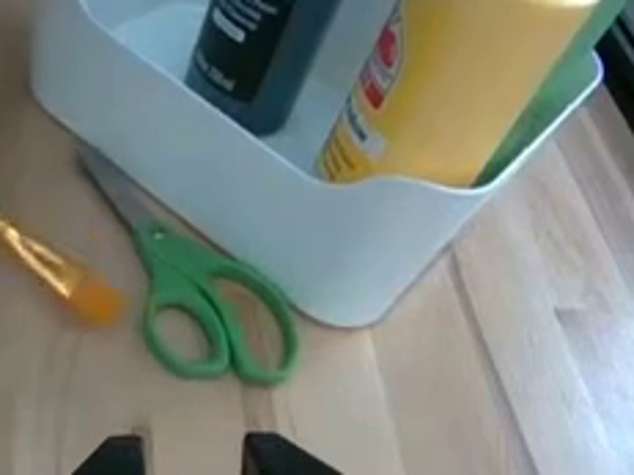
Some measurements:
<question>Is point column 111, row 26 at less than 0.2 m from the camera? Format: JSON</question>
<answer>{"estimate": false}</answer>
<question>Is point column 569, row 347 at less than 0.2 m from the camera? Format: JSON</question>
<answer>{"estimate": false}</answer>
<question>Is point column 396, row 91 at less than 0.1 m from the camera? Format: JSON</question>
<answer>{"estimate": false}</answer>
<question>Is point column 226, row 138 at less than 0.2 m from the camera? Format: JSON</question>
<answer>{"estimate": false}</answer>
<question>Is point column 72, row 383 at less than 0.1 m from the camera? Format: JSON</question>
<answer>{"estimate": false}</answer>
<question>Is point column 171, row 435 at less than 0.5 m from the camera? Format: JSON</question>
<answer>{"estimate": true}</answer>
